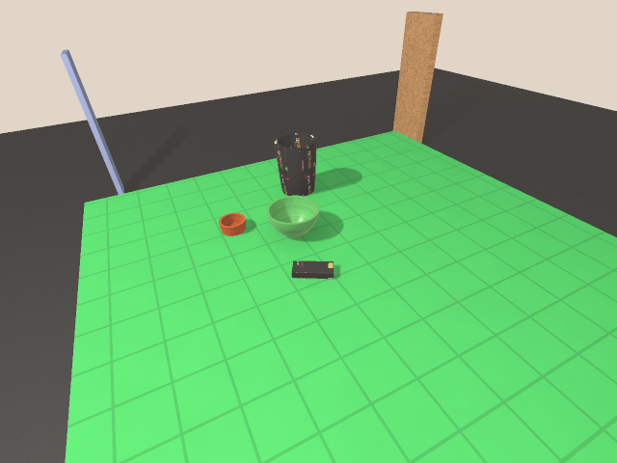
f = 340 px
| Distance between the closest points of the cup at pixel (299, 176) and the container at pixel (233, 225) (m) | 0.11 |
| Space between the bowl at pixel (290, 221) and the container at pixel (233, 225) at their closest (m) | 0.04 |
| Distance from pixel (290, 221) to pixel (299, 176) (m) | 0.10 |
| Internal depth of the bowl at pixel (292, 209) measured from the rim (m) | 0.04 |
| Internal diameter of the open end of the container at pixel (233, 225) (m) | 0.03 |
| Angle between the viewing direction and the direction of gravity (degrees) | 54 |
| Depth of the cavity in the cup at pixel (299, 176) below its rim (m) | 0.09 |
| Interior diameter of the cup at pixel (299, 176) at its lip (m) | 0.07 |
